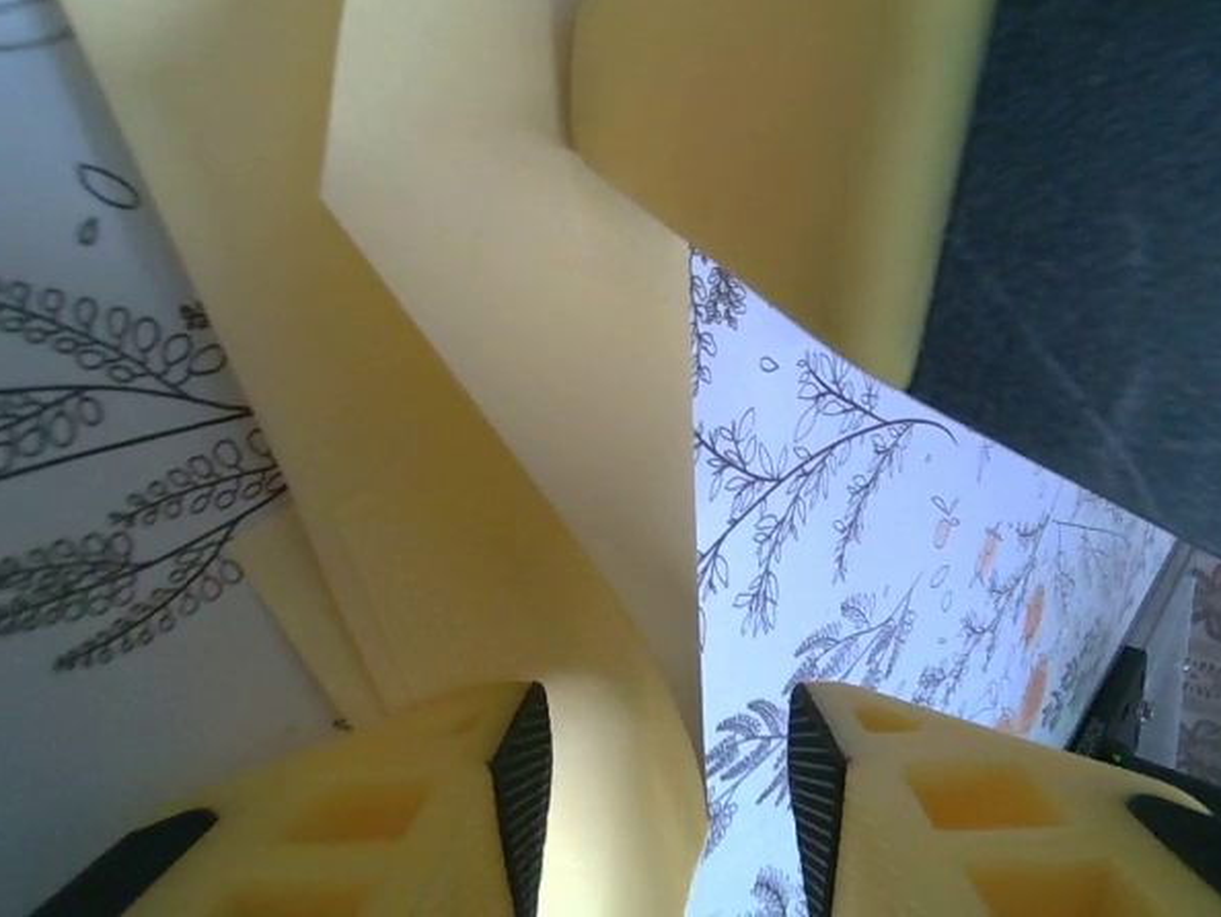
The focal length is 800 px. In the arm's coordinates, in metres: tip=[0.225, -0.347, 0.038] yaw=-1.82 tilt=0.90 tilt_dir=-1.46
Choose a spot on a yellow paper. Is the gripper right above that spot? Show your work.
Yellow paper: at (463, 587)
Spot straight below the gripper: (559, 670)
Gap right in the image ≈ -0.014 m
Gap up in the image ≈ 0.015 m
Image right, in the arm's axes = (cos(yaw), sin(yaw)) = (cos(-1.82), sin(-1.82)) = (-0.247, -0.969)
Image up, in the arm's axes = (-sin(yaw), cos(yaw)) = (0.969, -0.247)
Move = gap right * image right + gap up * image up = -0.014 * (-0.247, -0.969) + 0.015 * (0.969, -0.247) = (0.018, 0.010) m
New position = tip + move = (0.225, -0.347) + (0.018, 0.010) = (0.243, -0.337) m
Distance to move = sqrt(0.018^2 + 0.010^2) = 0.021 m
Lined up (within 0.02 m)? 0.021 >= 0.02, so no
